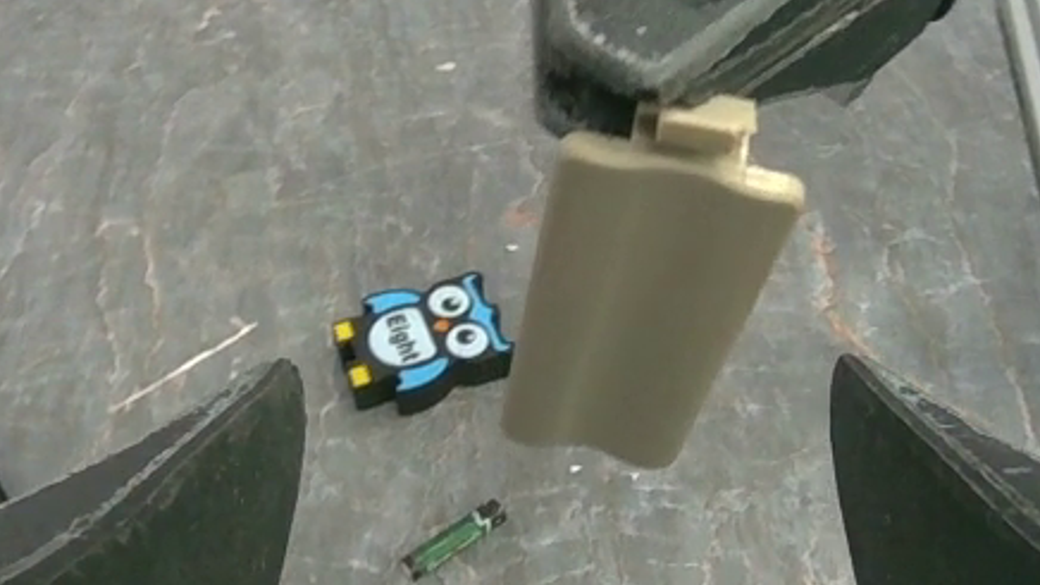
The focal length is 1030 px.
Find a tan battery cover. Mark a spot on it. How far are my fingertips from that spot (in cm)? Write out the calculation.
Where the fingertips would meet: at (565, 383), depth ≈ 14.9 cm
Tan battery cover: at (647, 299), depth ≈ 10.7 cm
Ahead = object depth − fingertip depth = 10.7 − 14.9 = -4.2 cm
Right of the fingertips ≈ 0.9 cm
Down from the fingertips ≈ -1.4 cm
Total distance = √(ahead² + right² + down²) = √((-4.2)² + 0.9² + (-1.4)²) = 4.5 cm
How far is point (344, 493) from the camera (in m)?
0.403
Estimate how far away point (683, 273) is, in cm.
10.3
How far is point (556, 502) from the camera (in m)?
0.405
